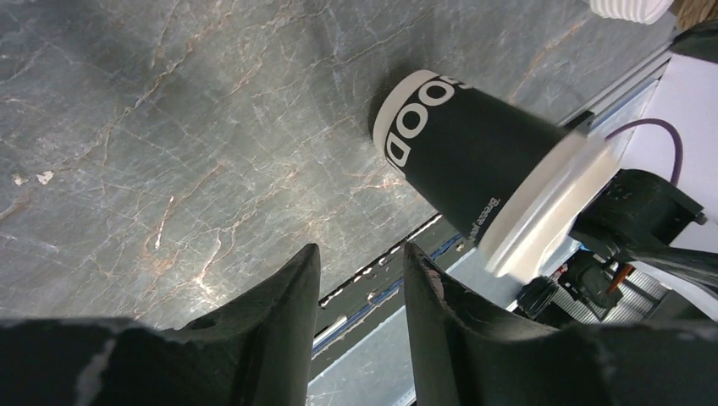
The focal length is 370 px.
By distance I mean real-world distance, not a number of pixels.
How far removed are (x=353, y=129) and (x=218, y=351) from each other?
195mm

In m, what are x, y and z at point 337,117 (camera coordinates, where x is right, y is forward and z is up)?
(-0.016, 0.217, 0.052)

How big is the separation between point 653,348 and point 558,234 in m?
0.160

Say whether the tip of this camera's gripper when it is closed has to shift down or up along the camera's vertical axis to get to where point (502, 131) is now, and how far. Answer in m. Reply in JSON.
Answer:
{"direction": "up", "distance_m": 0.054}

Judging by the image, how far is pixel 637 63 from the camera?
468mm

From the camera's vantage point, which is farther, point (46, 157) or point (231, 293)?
point (231, 293)

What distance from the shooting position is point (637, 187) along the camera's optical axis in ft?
1.133

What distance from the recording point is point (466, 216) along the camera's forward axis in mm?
187

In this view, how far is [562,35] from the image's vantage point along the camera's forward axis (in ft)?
1.042

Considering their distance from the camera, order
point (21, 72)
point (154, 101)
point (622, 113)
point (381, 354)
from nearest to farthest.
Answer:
point (21, 72) < point (154, 101) < point (381, 354) < point (622, 113)

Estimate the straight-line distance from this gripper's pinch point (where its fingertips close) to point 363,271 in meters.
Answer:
0.196

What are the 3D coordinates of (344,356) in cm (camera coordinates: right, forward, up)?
(-2.4, 41.6, -17.4)

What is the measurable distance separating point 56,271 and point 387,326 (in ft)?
1.133

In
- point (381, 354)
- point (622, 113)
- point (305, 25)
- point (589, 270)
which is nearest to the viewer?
point (305, 25)

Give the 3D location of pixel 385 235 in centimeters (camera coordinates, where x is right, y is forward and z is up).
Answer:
(1.8, 32.6, -2.8)

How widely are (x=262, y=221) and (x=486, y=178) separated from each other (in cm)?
13.4

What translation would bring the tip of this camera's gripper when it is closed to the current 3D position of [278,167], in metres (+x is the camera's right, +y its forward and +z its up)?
(-0.048, 0.062, 0.040)

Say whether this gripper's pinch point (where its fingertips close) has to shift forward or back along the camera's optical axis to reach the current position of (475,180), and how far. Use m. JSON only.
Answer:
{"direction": "forward", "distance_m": 0.030}

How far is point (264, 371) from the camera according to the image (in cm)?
6.8

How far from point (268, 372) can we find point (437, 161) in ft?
0.483

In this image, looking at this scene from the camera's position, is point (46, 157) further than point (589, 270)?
No

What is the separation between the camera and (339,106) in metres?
0.213

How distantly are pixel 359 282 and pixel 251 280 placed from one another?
12.0 cm

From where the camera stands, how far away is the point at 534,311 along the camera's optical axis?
79.0 cm

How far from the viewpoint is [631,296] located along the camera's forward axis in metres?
3.471

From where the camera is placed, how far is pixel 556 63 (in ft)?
1.112

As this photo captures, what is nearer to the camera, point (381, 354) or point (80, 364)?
point (80, 364)
